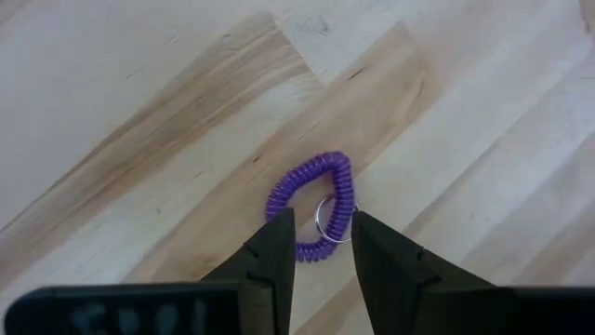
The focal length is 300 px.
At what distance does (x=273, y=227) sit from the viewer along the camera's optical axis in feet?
0.29

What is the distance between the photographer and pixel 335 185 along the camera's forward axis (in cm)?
14.2

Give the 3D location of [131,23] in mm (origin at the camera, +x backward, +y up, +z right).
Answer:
(-110, 54, -62)

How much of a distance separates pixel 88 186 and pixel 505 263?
0.23 meters

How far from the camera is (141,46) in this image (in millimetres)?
112

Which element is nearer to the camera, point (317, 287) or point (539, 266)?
point (317, 287)

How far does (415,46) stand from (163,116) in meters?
0.12

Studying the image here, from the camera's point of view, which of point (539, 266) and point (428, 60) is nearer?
point (428, 60)

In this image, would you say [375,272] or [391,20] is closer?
[375,272]

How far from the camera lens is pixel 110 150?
0.12m

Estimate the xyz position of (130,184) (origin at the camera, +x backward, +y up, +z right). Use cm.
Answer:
(-12.2, -0.6, -6.9)

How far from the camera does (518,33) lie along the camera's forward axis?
0.15m

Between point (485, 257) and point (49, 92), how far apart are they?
23.3 cm

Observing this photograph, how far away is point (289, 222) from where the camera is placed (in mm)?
93

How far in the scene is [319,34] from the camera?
128 mm

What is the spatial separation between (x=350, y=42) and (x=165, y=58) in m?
0.08

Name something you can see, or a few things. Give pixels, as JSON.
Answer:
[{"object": "small metal ring", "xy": [331, 219]}]

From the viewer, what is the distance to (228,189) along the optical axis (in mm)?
133
